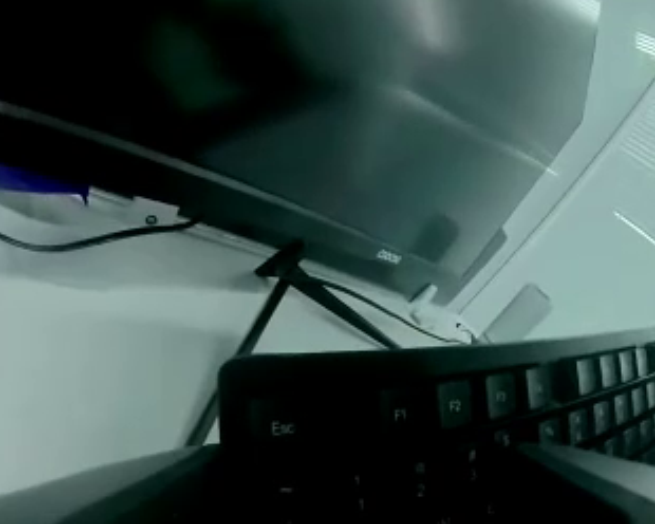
[request] If I'm looking through this camera, how far away is the spot at [235, 305]?
[reply] about 28.2 centimetres
[request] How far is the spot at [425, 195] located from the spot at [620, 176]?
[reply] about 95.1 centimetres
[request] Estimate the camera's range to the spot at [425, 195].
[reply] about 24.7 centimetres
[request] Which object lies further away from the lens, the spot at [620, 176] or the spot at [174, 36]?
[reply] the spot at [620, 176]
[request] farther from camera: the spot at [455, 75] or the spot at [241, 288]?
[reply] the spot at [241, 288]
[request] From this vantage point, how far off is the spot at [153, 241]?
[reply] about 28.2 centimetres
